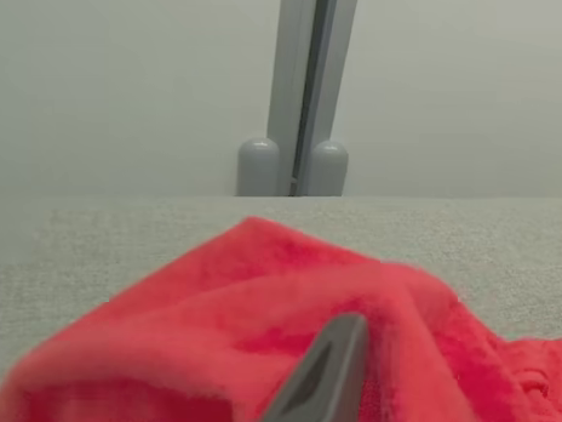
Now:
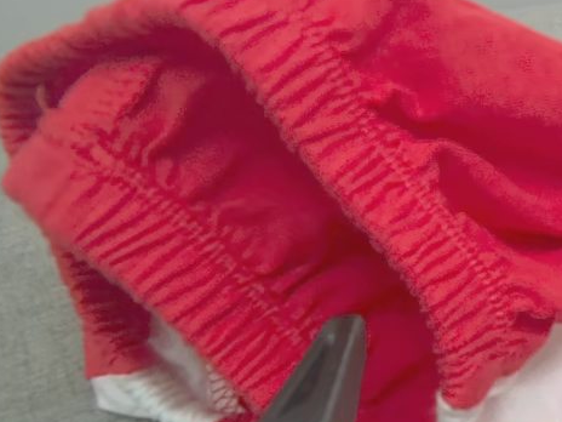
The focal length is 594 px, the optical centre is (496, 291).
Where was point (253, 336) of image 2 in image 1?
out of view
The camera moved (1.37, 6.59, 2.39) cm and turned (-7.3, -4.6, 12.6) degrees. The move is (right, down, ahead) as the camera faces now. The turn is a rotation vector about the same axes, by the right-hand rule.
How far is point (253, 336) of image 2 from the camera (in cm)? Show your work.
Same point in image 1: out of view, so can't triangulate
Depth by eye ≈ 11.9 cm
